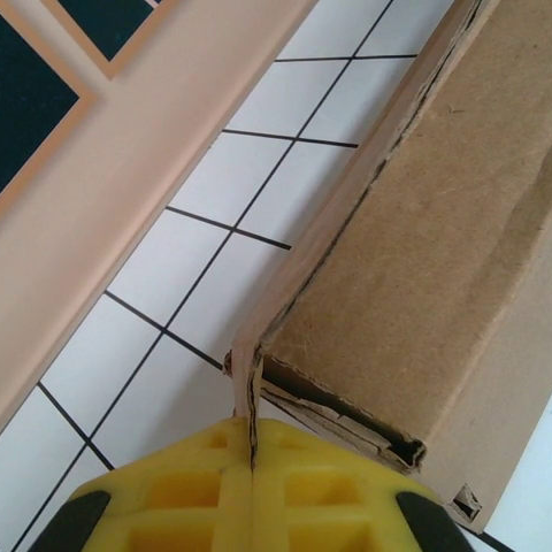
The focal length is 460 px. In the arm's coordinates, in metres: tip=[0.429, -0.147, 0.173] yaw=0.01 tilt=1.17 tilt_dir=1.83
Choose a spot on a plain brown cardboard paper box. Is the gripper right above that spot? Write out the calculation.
Plain brown cardboard paper box: at (498, 158)
Going straight down, the gripper lands at: (423, 540)
Offset right in the image ≈ 0.066 m
Offset up in the image ≈ 0.064 m
Image right, in the arm's axes = (cos(yaw), sin(yaw)) = (cos(0.01), sin(0.01)) = (1.000, 0.010)
Image up, in the arm's axes = (-sin(yaw), cos(yaw)) = (-0.010, 1.000)
Move = offset right * image right + offset up * image up = 0.066 * (1.000, 0.010) + 0.064 * (-0.010, 1.000) = (0.065, 0.065) m
Goal = tip + move = (0.429, -0.147) + (0.065, 0.065) = (0.494, -0.082) m
Length of the move = sqrt(0.065^2 + 0.065^2) = 0.092 m
Lined up (within 0.02 m)? 0.092 >= 0.02, so no
